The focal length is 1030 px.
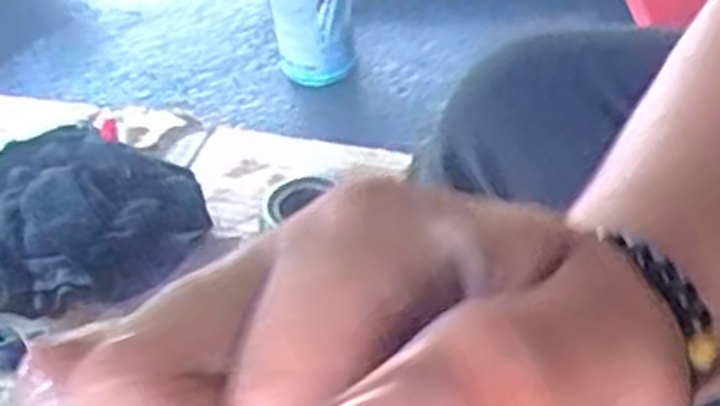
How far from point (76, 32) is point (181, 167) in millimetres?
265

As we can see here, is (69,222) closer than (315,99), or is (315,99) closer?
(69,222)

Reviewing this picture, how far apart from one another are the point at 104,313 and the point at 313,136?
224 millimetres

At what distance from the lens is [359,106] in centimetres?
86.6

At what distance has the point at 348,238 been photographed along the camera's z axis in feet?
0.558

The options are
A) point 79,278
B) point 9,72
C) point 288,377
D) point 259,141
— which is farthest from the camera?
point 9,72

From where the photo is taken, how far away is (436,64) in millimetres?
885

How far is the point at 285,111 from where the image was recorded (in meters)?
0.860

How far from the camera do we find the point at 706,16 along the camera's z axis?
358mm

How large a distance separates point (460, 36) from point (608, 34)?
40.8 centimetres

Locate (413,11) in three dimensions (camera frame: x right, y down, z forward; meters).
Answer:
(0.048, -0.170, 0.917)

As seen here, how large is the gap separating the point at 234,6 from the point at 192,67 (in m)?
0.091

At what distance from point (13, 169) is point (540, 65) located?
44.1 cm

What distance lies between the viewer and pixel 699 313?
0.727ft

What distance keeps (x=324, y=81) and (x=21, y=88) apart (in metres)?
0.262

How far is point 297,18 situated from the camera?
820 mm

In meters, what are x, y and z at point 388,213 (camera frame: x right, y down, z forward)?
(0.005, 0.002, 0.175)

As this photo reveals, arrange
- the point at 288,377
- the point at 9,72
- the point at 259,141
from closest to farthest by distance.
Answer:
the point at 288,377
the point at 259,141
the point at 9,72

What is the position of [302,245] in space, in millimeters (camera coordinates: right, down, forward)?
(-9, 7, 173)

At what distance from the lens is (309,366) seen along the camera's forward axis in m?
0.151

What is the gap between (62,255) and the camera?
0.713 m

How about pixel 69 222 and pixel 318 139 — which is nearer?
pixel 69 222

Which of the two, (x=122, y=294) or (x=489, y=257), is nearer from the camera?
(x=489, y=257)
